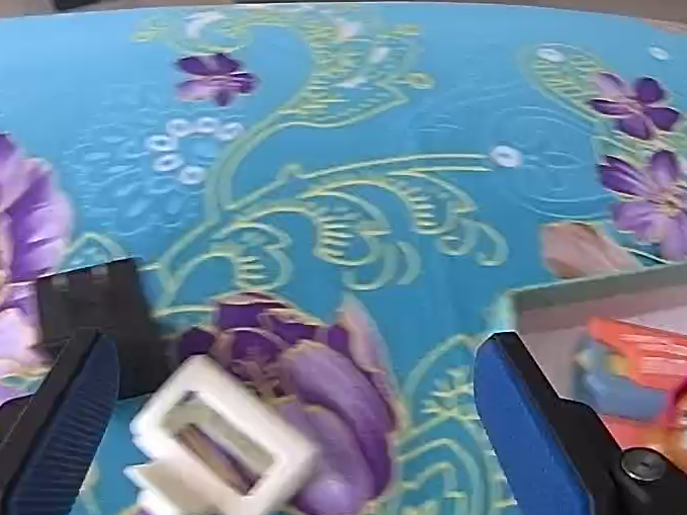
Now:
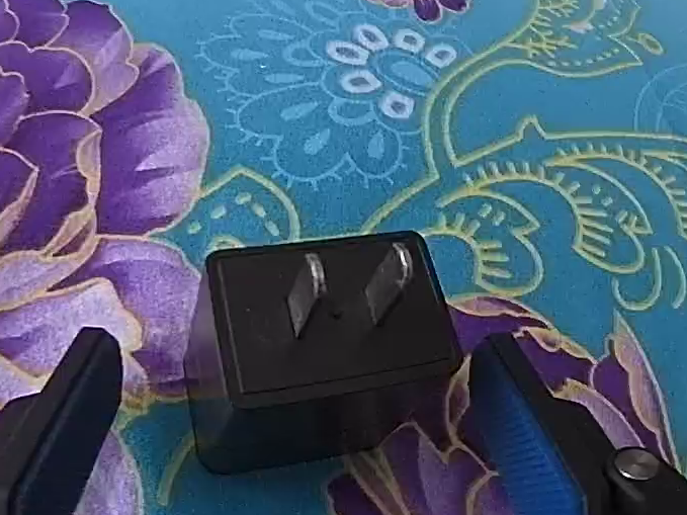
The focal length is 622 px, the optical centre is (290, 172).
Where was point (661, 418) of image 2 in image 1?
[383, 362]
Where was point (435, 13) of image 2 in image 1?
[229, 99]
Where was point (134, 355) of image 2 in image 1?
[30, 348]
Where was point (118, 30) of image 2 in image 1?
[15, 152]
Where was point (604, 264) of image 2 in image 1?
[340, 261]
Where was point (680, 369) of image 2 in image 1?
[400, 327]
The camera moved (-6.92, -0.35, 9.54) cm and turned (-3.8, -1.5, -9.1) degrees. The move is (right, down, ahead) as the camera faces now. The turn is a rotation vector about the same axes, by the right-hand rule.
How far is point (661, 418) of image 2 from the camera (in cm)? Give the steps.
In image 1: (383, 362)
Lens distortion: too large to triangulate
Depth ≈ 13.4 cm
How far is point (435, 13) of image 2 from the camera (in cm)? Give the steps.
In image 1: (229, 99)
Lens distortion: small
With the camera's turn undone = (229, 99) rotated by (3.8, 1.5, 9.1) degrees = (260, 50)
Disparity in x = 260 - 435 = -175 px
Pixels from centre = 260 - 290 = -30 px
Depth = (focal length * move right - pixels from centre * move ahead) / disparity = (622 * (-6.92) - (-30) * 9.54) / (-175) = (-4304.24 - (-286.2)) / (-175) = -4018.04 / (-175) = 23.0 cm
